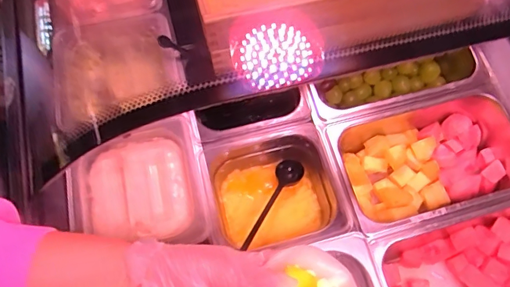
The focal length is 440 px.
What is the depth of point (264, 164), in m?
0.55
